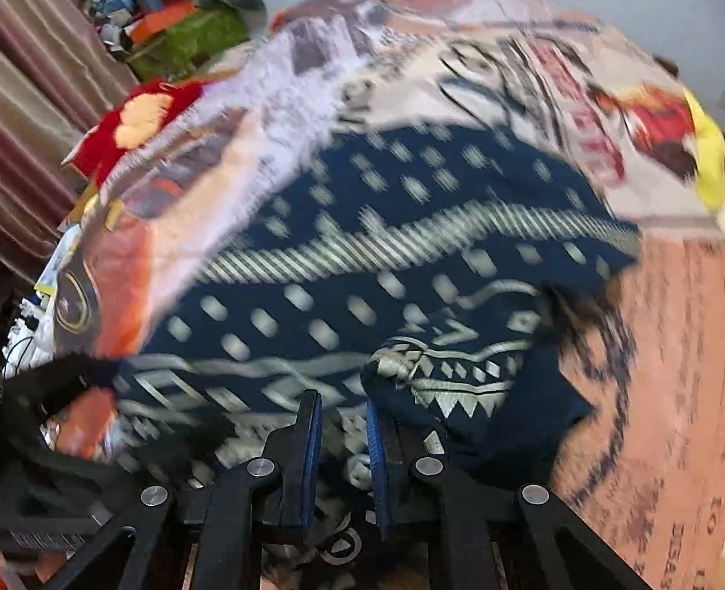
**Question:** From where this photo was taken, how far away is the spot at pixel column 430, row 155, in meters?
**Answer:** 0.180

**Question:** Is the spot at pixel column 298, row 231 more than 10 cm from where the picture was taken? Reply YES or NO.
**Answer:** YES

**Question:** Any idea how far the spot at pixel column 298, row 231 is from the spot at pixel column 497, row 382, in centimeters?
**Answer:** 11.3

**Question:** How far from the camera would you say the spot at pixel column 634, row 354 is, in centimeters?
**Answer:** 16.7

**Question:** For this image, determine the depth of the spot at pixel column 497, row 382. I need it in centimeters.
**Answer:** 12.2

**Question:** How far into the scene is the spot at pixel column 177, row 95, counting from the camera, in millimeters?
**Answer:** 565

